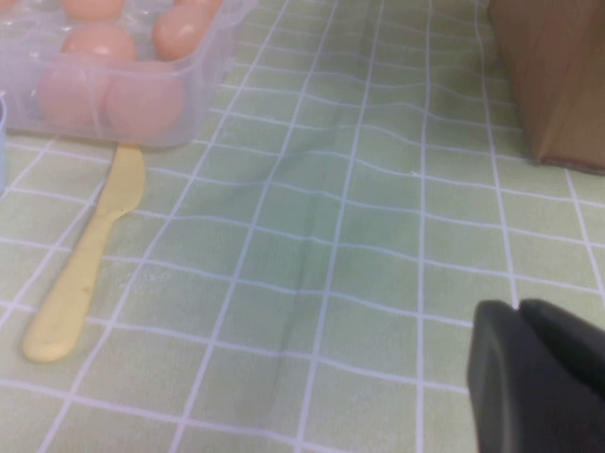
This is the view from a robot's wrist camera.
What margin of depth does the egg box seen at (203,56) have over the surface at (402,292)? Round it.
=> 2 inches
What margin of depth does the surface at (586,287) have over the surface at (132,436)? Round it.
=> 3 inches
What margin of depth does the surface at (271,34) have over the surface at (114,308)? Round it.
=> 9 inches
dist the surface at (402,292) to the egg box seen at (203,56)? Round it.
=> 7 inches
